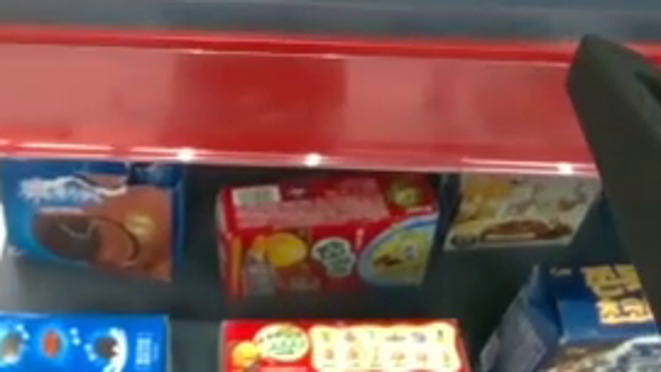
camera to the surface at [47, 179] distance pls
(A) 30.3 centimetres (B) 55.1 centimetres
(B)
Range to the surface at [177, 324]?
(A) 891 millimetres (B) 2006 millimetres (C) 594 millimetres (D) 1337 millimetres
(C)
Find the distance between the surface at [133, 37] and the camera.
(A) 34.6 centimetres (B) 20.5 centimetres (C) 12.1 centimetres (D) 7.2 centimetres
(B)
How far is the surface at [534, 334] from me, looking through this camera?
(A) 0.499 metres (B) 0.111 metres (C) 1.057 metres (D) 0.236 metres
(A)
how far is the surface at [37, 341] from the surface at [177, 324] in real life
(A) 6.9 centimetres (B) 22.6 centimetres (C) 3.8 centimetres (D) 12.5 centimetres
(D)
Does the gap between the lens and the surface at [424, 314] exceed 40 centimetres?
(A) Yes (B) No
(A)
